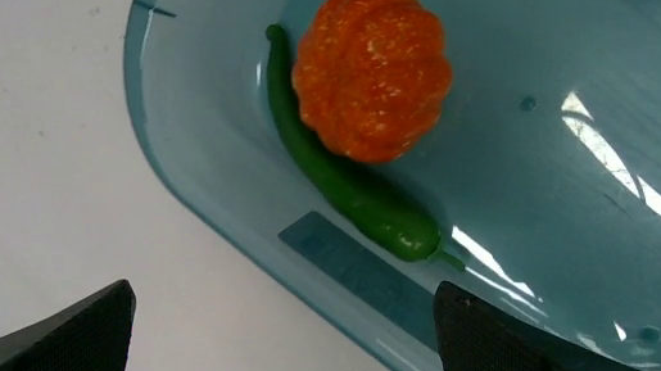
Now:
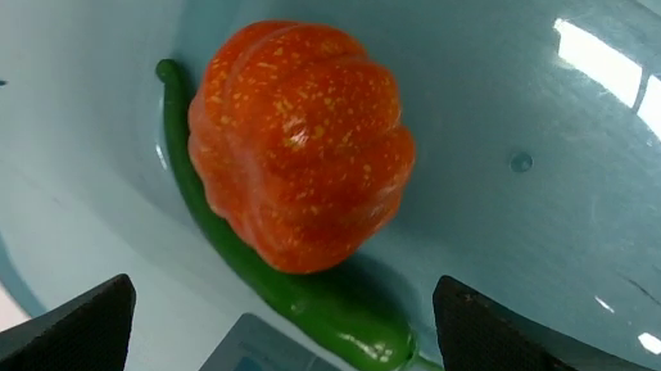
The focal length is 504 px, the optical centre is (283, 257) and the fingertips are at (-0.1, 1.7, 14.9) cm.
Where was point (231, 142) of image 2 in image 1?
[330, 56]
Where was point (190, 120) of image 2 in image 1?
[297, 51]
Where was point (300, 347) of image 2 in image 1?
[352, 239]
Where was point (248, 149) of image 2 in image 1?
[342, 58]
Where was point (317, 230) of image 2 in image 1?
[383, 115]
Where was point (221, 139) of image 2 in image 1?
[322, 56]
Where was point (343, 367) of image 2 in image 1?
[383, 256]
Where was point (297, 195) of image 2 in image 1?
[373, 87]
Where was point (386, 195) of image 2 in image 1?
[431, 97]
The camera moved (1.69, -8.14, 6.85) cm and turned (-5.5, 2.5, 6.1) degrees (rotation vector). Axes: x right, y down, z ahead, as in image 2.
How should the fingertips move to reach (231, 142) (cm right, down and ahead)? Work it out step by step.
Same point in image 1: (330, 56)
Lens distortion: small
Corrected for the turn = (330, 56) rotated by (5.5, -2.5, -6.1) degrees = (284, -5)
Parallax in y = -5 − 142 = -147 px
Pixels from centre = -5 − 257 = -262 px
Depth = (focal length × move down − pixels from centre × move ahead) / parallax = (504 × (-8.14) − (-262) × 6.85) / (-147) = (-4102.56 − (-1794.7)) / (-147) = -2307.86 / (-147) = 15.7 cm
Right of the camera = (x − centre x) × depth / focal length = (231 − 283) × 15.7 / 504 = -1.6 cm
Down from the camera = (y − centre y) × depth / focal length = (142 − 257) × 15.7 / 504 = -3.6 cm
Offset = (right, down, depth) − fingertips = (-1.6, -3.6, 15.7) − (-0.1, 1.7, 14.9) = (-1.5, -5.3, 0.8) cm
Would the fingertips close on that exact spot? no
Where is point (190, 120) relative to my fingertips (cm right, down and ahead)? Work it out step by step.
Same point in image 1: (297, 51)
Lens distortion: small
Corrected for the turn = (297, 51) rotated by (5.5, -2.5, -6.1) degrees = (250, -7)
Parallax in y = -7 − 120 = -127 px
Pixels from centre = -7 − 257 = -264 px
Depth = (focal length × move down − pixels from centre × move ahead) / parallax = (504 × (-8.14) − (-264) × 6.85) / (-127) = (-4102.56 − (-1808.4)) / (-127) = -2294.16 / (-127) = 18.1 cm
Right of the camera = (x − centre x) × depth / focal length = (190 − 283) × 18.1 / 504 = -3.3 cm
Down from the camera = (y − centre y) × depth / focal length = (120 − 257) × 18.1 / 504 = -4.9 cm
Offset = (right, down, depth) − fingertips = (-3.3, -4.9, 18.1) − (-0.1, 1.7, 14.9) = (-3.2, -6.6, 3.2) cm
Would the fingertips close on that exact spot? no
